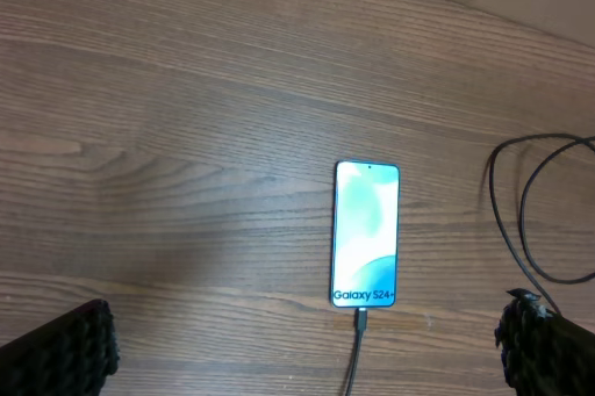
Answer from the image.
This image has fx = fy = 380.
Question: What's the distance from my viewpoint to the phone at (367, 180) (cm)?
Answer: 41.5 cm

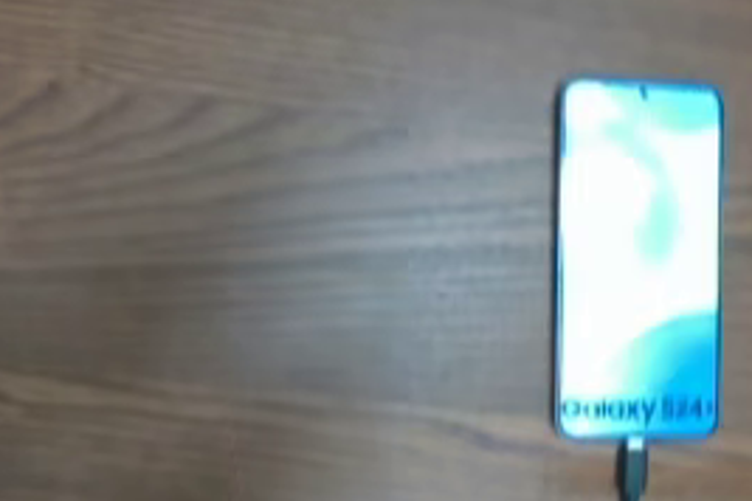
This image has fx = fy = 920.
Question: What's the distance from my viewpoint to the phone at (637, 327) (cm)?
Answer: 40.4 cm

